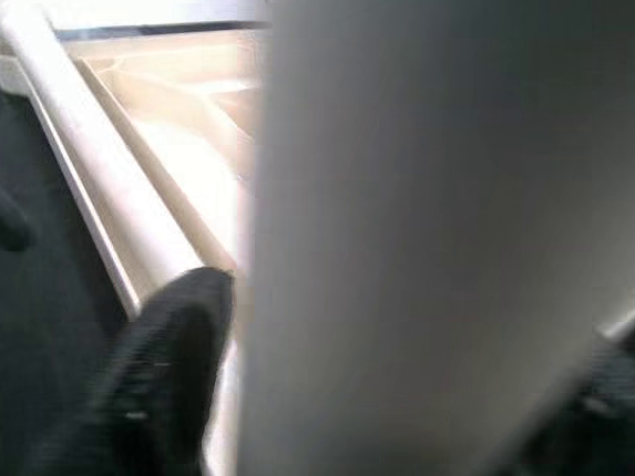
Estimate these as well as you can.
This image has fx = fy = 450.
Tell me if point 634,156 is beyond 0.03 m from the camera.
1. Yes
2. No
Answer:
1
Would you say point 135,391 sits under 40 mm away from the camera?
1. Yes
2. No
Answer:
2
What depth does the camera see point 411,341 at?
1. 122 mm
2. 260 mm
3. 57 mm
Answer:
3
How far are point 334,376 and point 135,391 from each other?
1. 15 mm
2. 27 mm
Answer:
2
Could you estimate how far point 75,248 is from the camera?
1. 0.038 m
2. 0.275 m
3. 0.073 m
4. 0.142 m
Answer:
2
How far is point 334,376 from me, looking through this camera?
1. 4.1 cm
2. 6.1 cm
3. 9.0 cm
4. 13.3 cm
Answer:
2
